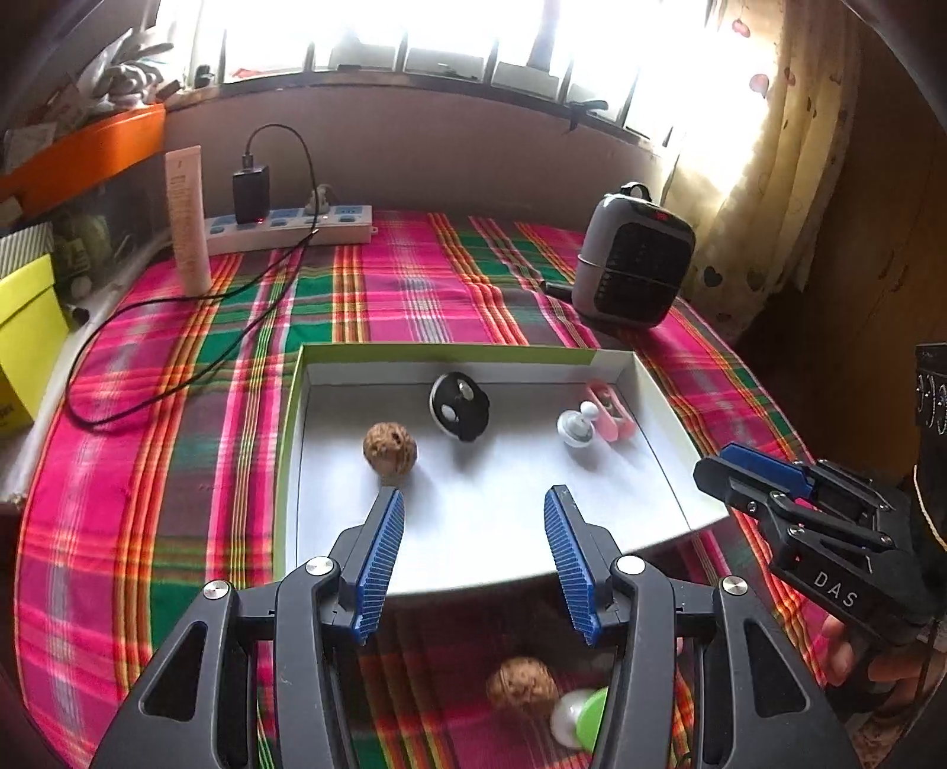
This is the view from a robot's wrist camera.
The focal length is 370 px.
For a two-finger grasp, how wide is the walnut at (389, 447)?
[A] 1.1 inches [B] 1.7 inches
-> A
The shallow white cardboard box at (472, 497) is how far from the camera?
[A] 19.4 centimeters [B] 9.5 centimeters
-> A
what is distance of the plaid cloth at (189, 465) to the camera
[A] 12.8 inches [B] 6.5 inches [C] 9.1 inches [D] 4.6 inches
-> B
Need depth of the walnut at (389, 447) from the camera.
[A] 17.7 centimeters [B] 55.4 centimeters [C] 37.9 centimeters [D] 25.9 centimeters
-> A
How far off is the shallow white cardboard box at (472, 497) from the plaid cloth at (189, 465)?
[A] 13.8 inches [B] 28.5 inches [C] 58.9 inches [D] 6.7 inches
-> D
